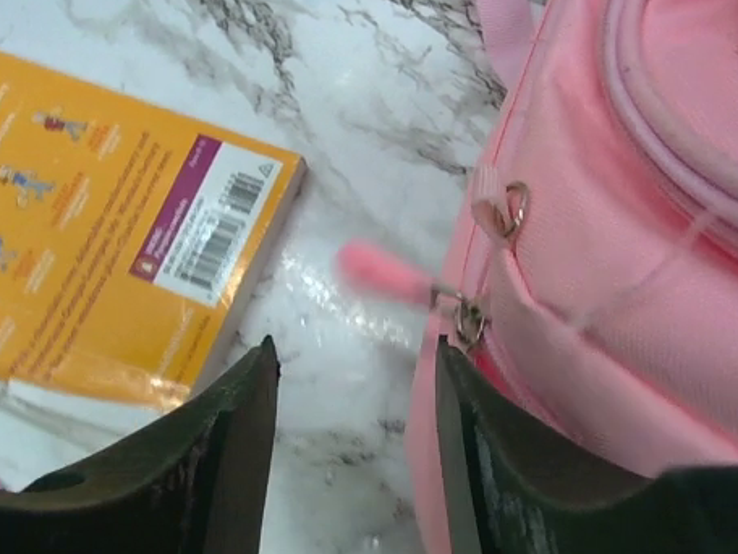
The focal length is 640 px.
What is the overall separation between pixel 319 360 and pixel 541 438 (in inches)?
6.10

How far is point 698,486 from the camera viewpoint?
3.6cm

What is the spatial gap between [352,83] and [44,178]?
129 mm

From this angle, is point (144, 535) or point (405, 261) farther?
point (405, 261)

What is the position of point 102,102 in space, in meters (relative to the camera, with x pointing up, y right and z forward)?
(0.070, -0.108, 0.259)

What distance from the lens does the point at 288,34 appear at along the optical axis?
0.28 metres

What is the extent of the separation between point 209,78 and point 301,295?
104 mm

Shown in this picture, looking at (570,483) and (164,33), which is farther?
(164,33)

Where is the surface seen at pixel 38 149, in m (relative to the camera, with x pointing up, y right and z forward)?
(0.050, -0.131, 0.253)

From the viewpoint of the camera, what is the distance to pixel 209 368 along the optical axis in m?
0.23

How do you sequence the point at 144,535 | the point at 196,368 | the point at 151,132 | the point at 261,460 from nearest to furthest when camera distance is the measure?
1. the point at 144,535
2. the point at 261,460
3. the point at 196,368
4. the point at 151,132

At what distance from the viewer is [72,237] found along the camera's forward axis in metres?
0.24

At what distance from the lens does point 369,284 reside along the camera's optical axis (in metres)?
0.24

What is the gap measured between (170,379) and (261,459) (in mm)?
99

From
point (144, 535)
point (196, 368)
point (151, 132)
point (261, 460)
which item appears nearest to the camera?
point (144, 535)

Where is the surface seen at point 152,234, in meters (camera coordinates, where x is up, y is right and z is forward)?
(0.016, -0.081, 0.241)

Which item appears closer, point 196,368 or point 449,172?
point 196,368

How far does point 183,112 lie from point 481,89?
0.411 ft

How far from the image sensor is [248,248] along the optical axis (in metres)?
0.24

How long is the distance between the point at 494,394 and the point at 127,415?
150 millimetres

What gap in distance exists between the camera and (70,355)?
226mm

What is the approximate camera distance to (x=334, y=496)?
0.746ft

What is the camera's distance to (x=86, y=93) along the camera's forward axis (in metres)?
0.26
